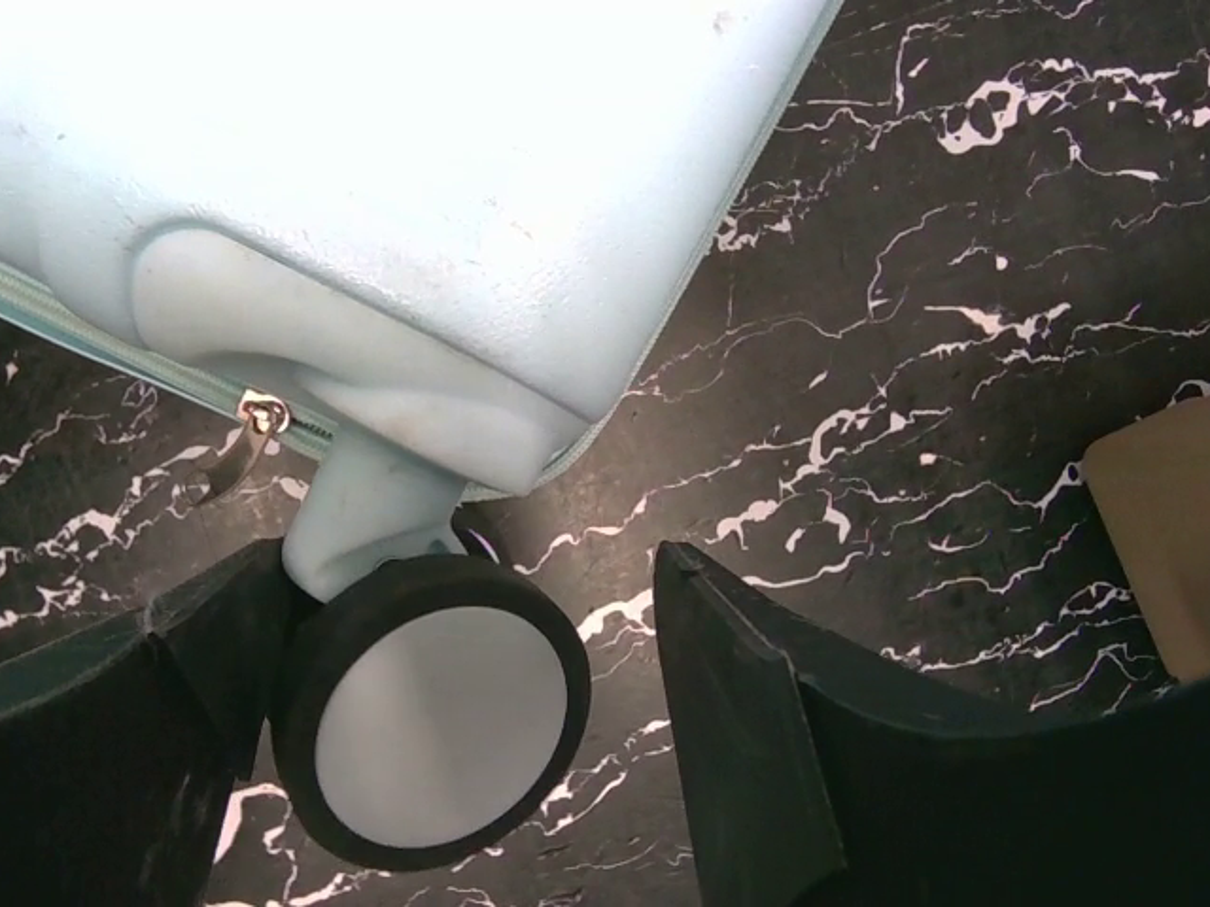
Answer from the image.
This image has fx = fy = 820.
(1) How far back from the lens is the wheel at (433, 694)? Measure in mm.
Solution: 136
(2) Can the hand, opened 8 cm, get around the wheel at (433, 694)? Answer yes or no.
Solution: yes
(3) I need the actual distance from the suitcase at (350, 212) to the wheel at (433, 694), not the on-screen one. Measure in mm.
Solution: 77
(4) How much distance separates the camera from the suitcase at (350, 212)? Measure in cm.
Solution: 11.4
